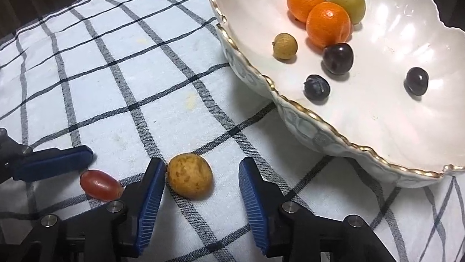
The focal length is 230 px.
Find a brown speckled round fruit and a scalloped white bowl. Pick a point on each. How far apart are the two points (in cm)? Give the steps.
Brown speckled round fruit: pixel (189, 172), depth ≈ 12.0 cm
Scalloped white bowl: pixel (394, 127), depth ≈ 13.4 cm
Offset in the image plane ≈ 16.2 cm
Depth offset = 13.4 − 12.0 = 1.4 cm
Distance = √(offset in the image plane² + depth offset²) = √(16.2² + 1.4²) = 16.3 cm
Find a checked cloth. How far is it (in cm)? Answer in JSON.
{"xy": [125, 73], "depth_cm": 20.2}
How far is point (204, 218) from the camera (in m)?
0.122
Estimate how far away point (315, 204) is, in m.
0.119
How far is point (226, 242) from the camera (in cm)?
11.2
